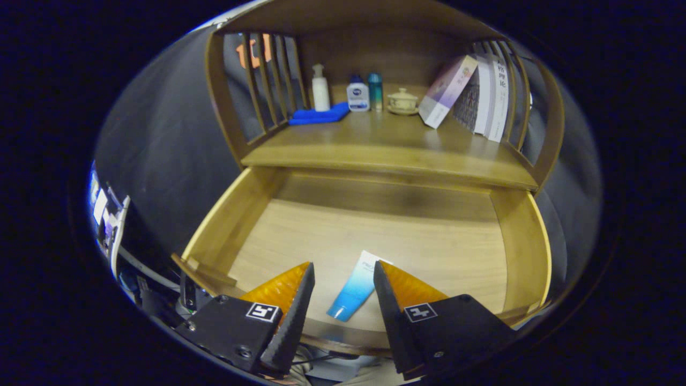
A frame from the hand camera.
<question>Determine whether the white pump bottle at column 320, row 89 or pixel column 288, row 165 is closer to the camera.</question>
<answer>pixel column 288, row 165</answer>
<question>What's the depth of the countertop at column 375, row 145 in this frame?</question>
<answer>roughly 27.0 centimeters</answer>
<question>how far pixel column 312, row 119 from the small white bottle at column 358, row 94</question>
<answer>roughly 15.4 centimeters</answer>
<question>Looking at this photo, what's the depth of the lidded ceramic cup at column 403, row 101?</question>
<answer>roughly 35.3 centimeters</answer>
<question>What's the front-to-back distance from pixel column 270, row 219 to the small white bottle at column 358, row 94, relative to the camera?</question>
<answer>roughly 6.6 centimeters</answer>
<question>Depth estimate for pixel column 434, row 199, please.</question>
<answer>roughly 33.4 centimeters</answer>
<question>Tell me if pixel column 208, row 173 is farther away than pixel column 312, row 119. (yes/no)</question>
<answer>yes</answer>
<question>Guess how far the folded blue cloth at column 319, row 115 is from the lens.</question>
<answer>roughly 37.6 centimeters</answer>
